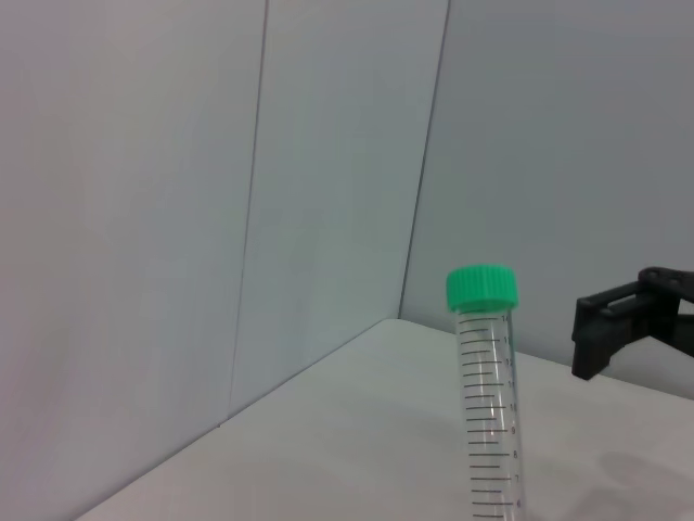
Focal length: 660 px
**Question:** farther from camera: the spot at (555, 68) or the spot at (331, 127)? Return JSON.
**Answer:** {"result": "spot at (555, 68)"}

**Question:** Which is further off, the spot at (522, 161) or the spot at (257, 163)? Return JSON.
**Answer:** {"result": "spot at (522, 161)"}

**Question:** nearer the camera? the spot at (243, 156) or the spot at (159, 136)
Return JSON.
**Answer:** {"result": "spot at (159, 136)"}

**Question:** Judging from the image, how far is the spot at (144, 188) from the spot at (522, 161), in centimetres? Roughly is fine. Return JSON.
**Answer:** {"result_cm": 51}

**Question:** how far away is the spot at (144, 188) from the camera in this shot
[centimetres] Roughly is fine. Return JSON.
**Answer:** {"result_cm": 40}

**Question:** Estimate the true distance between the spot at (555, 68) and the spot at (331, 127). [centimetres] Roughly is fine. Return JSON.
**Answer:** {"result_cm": 31}

